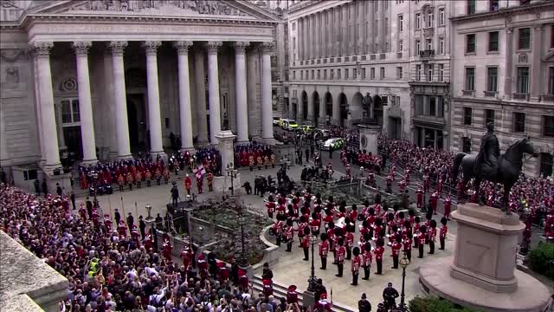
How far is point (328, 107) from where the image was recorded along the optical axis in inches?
3083

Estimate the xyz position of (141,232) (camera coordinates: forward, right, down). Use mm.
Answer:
(25703, -6768, 3827)

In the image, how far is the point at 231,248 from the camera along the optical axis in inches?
896

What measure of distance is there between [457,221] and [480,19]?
32.8 meters

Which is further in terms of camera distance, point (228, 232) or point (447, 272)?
point (228, 232)

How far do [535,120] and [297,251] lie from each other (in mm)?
25307

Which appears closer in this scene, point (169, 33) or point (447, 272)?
point (447, 272)

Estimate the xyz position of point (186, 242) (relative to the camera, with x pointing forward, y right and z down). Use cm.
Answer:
(2400, -422, 402)

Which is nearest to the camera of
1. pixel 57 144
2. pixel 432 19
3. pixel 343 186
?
pixel 343 186

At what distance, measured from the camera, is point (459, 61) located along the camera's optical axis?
48.2 m

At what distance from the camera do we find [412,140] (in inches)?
2219

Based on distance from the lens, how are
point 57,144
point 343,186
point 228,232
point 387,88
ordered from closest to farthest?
1. point 228,232
2. point 343,186
3. point 57,144
4. point 387,88

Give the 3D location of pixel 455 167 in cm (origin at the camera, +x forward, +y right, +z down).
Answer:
(1853, 644, 42)

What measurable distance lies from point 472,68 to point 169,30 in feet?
89.3

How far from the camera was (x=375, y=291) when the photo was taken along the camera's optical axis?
64.3ft

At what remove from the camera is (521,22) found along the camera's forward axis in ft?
132

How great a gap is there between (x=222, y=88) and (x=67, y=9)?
1869cm

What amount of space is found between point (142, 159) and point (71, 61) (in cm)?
1220

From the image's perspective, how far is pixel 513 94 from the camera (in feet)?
136

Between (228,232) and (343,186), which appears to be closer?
(228,232)

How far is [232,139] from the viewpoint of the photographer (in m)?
36.0

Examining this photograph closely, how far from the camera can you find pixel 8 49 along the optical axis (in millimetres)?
42219

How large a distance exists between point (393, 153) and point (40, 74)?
29422mm
